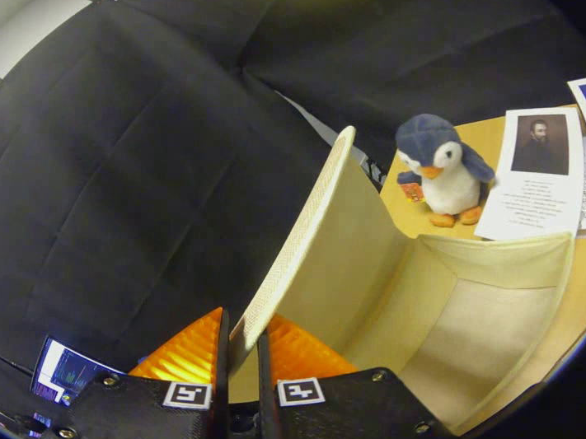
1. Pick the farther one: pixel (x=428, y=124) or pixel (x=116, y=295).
Pixel (x=116, y=295).
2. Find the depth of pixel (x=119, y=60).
671mm.
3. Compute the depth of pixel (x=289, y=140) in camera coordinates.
1004mm.
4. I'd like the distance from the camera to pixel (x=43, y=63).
508mm.
